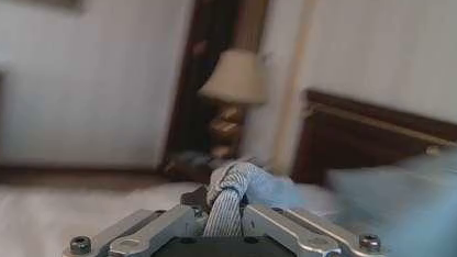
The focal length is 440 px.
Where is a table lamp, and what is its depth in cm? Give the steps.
Location: (235, 84)
Edges: (211, 134), (255, 54)
Span in the image = √((255 − 211)² + (134 − 54)²) = 91 px
Actual span ≈ 61.6 cm
Depth = focal length × actual span / span in the image = 440 × 61.6 / 91 = 297.8 cm
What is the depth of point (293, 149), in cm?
263.5
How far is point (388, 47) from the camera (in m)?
2.197
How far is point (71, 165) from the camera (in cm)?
380.3
